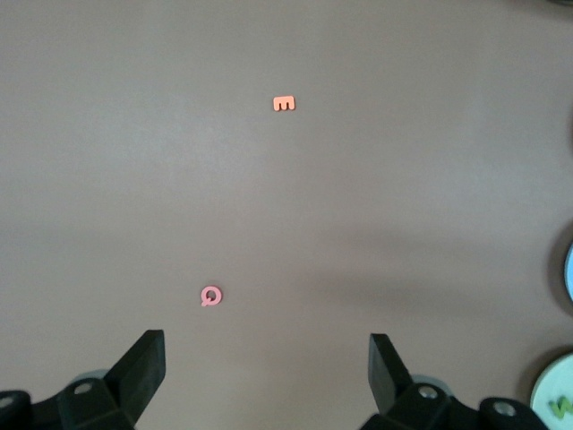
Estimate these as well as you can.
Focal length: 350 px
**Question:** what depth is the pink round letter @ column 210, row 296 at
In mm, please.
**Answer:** 574 mm.

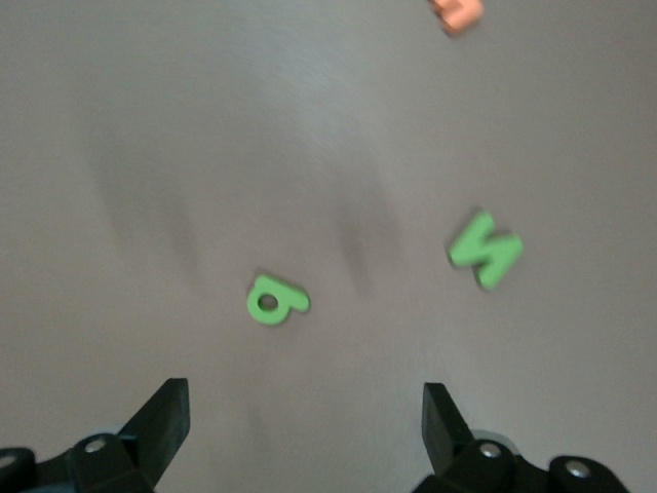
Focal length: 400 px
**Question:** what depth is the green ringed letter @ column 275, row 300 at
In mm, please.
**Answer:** 230 mm.

